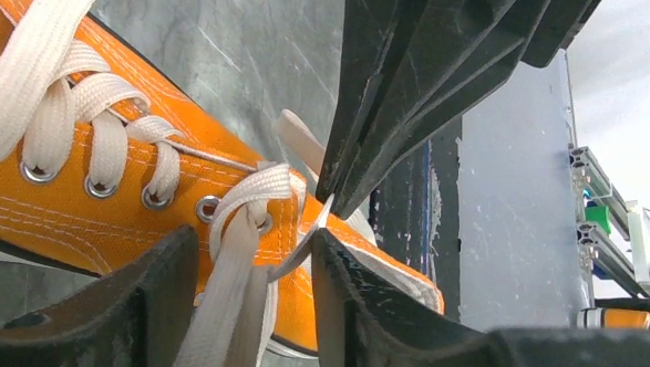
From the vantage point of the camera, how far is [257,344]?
0.393ft

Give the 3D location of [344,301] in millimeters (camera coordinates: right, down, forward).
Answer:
(4, 24, 97)

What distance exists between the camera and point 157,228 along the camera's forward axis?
0.465ft

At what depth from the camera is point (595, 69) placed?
131.7 centimetres

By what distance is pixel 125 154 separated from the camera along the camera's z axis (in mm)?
129

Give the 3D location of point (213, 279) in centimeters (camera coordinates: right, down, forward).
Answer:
(-2.9, 2.5, 12.2)

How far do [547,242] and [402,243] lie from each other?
1.097 ft

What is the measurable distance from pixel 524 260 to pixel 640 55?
1015mm

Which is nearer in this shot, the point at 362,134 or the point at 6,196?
the point at 6,196

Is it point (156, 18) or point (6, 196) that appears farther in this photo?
point (156, 18)

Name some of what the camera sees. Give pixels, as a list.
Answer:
- white lace [219, 355]

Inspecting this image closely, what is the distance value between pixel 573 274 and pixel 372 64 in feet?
2.09

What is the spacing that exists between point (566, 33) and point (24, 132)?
0.15 meters

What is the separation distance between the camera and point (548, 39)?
0.497 ft

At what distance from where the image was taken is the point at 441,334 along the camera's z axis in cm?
7.4

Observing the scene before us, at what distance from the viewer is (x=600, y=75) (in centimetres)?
134.7

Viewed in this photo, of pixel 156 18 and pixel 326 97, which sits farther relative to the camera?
pixel 326 97

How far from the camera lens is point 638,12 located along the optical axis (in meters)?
1.10
